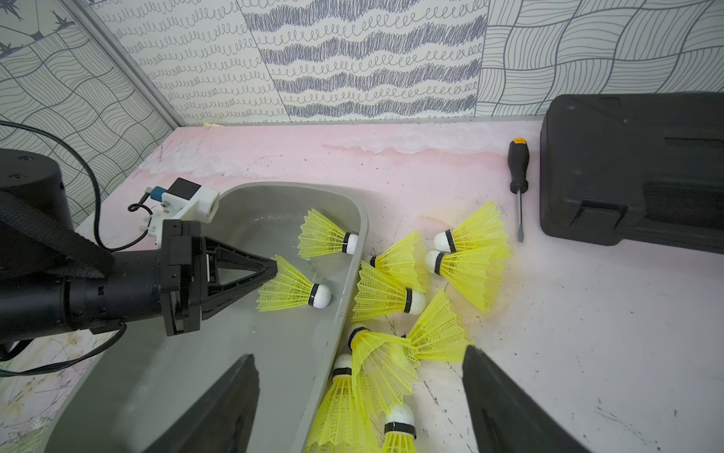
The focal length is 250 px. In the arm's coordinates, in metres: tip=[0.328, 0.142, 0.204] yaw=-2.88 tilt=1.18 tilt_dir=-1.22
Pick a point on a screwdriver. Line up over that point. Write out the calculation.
Screwdriver: pixel (517, 176)
Spot straight below the gripper: (399, 415)
Gap right in the image ≈ 0.180 m
Gap up in the image ≈ 0.239 m
Image right, in the arm's axes = (cos(yaw), sin(yaw)) = (cos(-2.88), sin(-2.88)) = (-0.966, -0.259)
Image up, in the arm's axes = (-sin(yaw), cos(yaw)) = (0.259, -0.966)
Move = gap right · image right + gap up · image up = 0.180 · (-0.966, -0.259) + 0.239 · (0.259, -0.966) = (-0.112, -0.277) m
New position = tip + move = (0.328, 0.142) + (-0.112, -0.277) = (0.216, -0.135) m
Distance to move = √((-0.112)² + (-0.277)²) = 0.299 m
Lined up before moving (within 0.02 m)? 0.299 ≥ 0.02, so no
